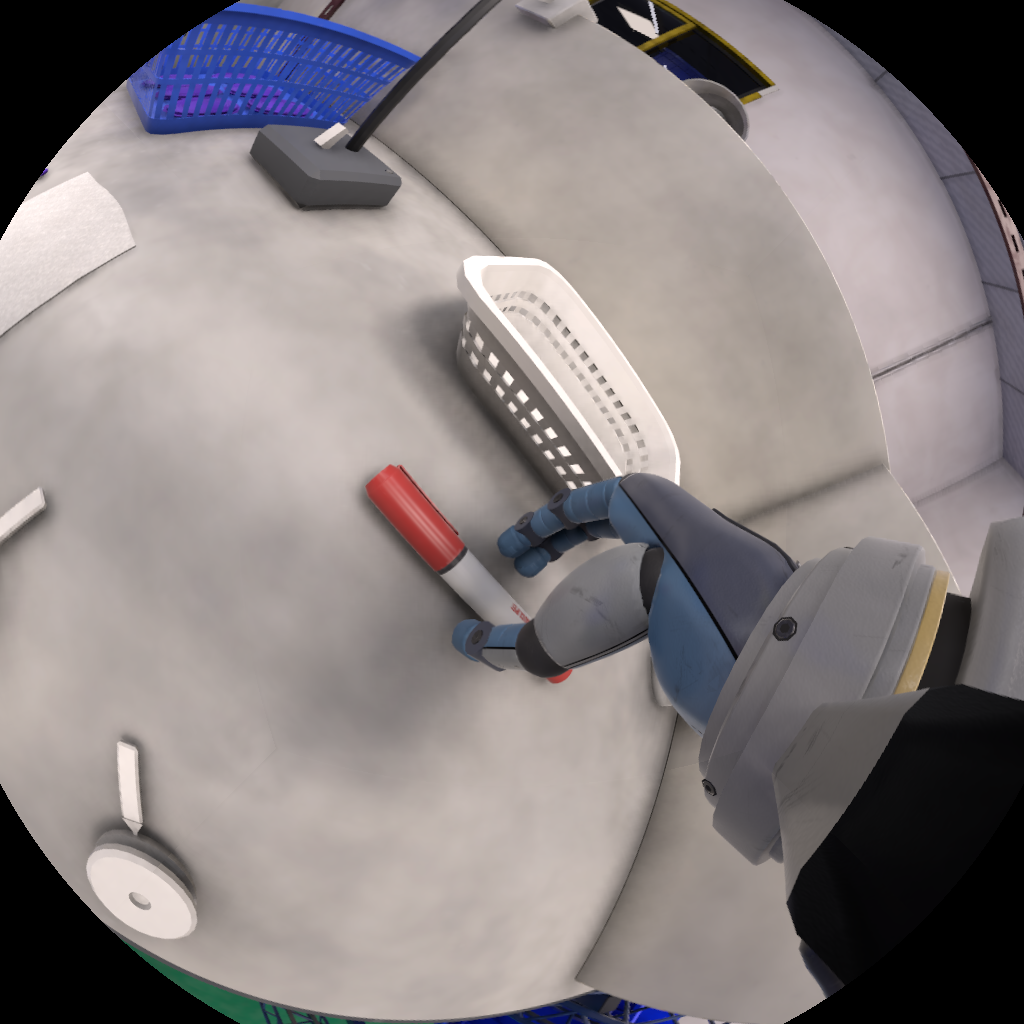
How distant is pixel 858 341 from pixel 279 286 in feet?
1.672

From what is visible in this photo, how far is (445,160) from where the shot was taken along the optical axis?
267 mm

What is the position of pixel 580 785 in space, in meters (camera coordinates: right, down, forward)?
(0.042, 0.167, 0.164)

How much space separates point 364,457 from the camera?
0.478 ft

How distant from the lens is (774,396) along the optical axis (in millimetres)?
301

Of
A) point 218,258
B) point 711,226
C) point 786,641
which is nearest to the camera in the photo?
point 786,641

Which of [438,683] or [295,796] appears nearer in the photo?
[295,796]

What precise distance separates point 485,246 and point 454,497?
322 millimetres

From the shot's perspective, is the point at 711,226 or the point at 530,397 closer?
the point at 530,397

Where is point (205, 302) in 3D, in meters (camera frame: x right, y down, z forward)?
(-0.147, -0.101, 0.100)

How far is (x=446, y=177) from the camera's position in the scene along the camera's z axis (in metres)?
0.284

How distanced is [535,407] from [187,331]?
0.610 ft

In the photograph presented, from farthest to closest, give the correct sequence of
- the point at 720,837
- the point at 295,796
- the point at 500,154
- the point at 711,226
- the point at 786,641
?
the point at 500,154 → the point at 711,226 → the point at 720,837 → the point at 295,796 → the point at 786,641

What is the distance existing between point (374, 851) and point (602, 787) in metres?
0.155

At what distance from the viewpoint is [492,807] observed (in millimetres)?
125

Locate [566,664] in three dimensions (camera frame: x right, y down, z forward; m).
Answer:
(0.015, 0.041, 0.087)

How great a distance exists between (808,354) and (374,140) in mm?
608

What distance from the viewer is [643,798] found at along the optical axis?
199 millimetres

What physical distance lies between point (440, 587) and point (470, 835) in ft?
0.403

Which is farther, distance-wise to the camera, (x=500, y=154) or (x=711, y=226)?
(x=500, y=154)

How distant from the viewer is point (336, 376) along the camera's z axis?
146mm

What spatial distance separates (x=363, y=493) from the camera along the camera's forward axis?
140 millimetres

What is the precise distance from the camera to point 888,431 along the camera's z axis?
1.114m
